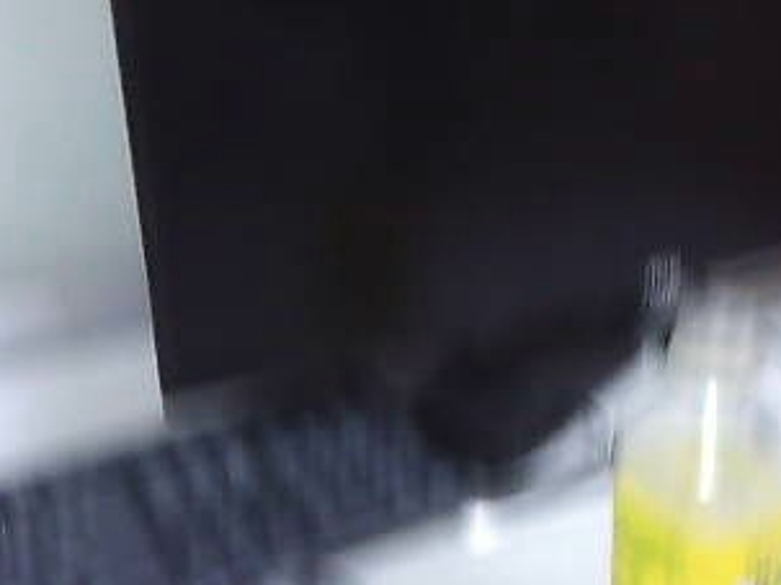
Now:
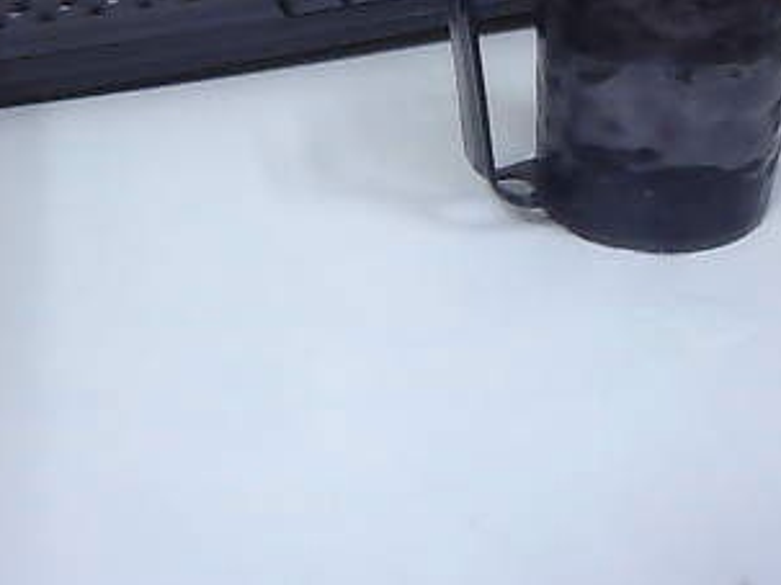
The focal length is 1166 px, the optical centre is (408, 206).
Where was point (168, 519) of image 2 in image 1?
out of view
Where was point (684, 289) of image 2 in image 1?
out of view
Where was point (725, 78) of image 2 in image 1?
out of view
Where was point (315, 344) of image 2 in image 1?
out of view
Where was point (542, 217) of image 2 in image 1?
out of view
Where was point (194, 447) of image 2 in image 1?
out of view
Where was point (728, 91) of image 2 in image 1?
out of view
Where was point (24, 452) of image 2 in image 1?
out of view
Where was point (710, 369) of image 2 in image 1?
out of view
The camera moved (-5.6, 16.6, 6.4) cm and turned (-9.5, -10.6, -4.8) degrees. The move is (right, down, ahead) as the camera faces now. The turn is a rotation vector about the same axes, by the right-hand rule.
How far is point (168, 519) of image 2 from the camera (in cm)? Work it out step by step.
Same point in image 1: out of view, so can't triangulate
Depth ≈ 25.7 cm
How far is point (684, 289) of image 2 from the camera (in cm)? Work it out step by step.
Same point in image 1: out of view, so can't triangulate
Depth ≈ 32.8 cm
